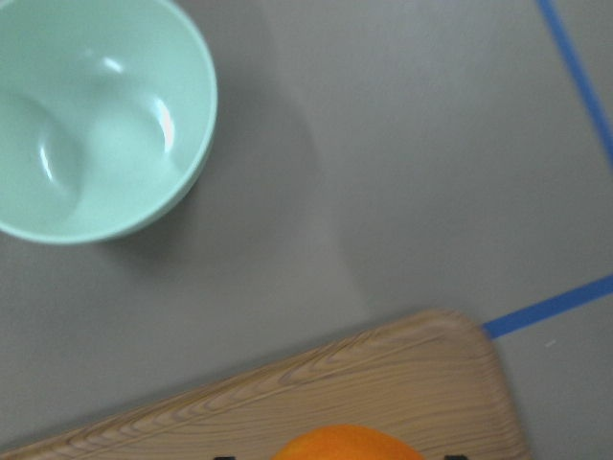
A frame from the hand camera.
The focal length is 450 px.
please estimate depth for pixel x=87, y=285
(a) 25.8 centimetres
(b) 13.6 centimetres
(c) 48.9 centimetres
Answer:
(a) 25.8 centimetres
Looking at this photo, would you say pixel x=594, y=395 is nearer to the camera than pixel x=517, y=27?
(a) No
(b) Yes
Answer:
(b) Yes
Depth of pixel x=125, y=77 from the viewer?
(a) 50.6 centimetres
(b) 26.4 centimetres
Answer:
(b) 26.4 centimetres
How far does the camera sit from pixel x=463, y=266?
(a) 56.9 centimetres
(b) 26.2 centimetres
(c) 38.6 centimetres
Answer:
(b) 26.2 centimetres
Estimate the camera's range to pixel x=553, y=173.
(a) 27.3 centimetres
(b) 15.5 centimetres
Answer:
(a) 27.3 centimetres
Kindly provide the distance between pixel x=594, y=395 and pixel x=553, y=173.
(a) 13.0 centimetres
(b) 105.8 centimetres
(c) 52.6 centimetres
(d) 26.1 centimetres
Answer:
(a) 13.0 centimetres
is the camera less than 40 centimetres away from pixel x=407, y=117
(a) No
(b) Yes
Answer:
(b) Yes
Determine the distance from pixel x=87, y=285 to pixel x=125, y=77.
(a) 5.7 centimetres
(b) 2.6 centimetres
(c) 12.4 centimetres
Answer:
(c) 12.4 centimetres
